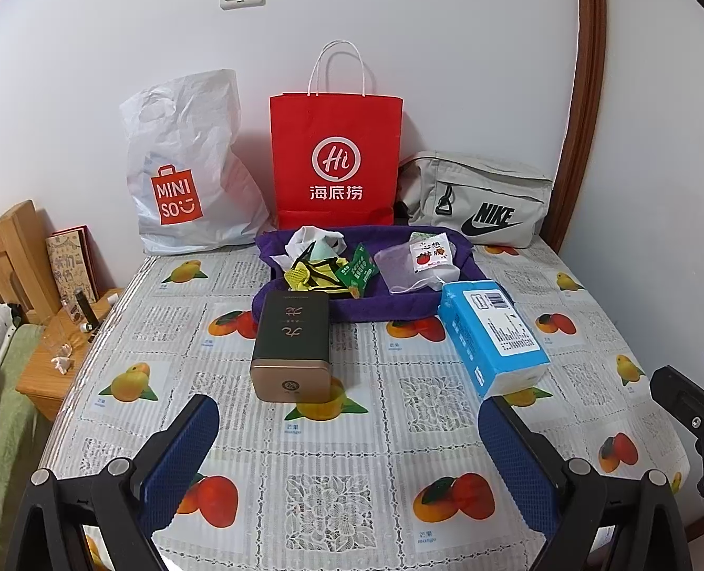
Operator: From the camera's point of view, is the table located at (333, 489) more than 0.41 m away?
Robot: No
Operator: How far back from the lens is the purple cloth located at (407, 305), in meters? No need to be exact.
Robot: Approx. 0.43 m
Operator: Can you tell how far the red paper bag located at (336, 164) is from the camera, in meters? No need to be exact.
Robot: Approx. 0.55 m
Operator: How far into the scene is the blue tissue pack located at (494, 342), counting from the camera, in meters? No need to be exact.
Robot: Approx. 0.34 m
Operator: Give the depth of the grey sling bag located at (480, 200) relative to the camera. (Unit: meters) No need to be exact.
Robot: Approx. 0.59 m
